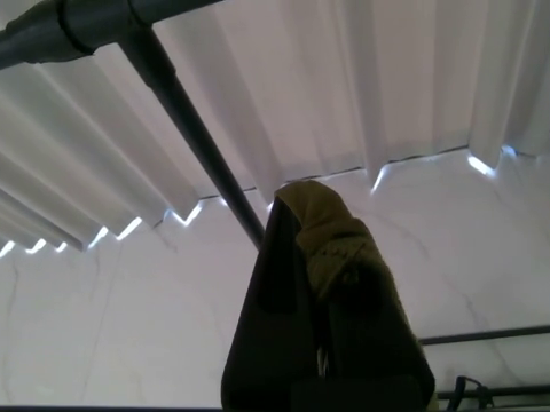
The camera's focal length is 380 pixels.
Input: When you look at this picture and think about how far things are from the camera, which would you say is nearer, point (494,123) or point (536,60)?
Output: point (536,60)
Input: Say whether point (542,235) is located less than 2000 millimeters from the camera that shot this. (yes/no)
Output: yes
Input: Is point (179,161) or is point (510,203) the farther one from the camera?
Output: point (179,161)
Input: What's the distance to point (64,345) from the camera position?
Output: 1411 millimeters
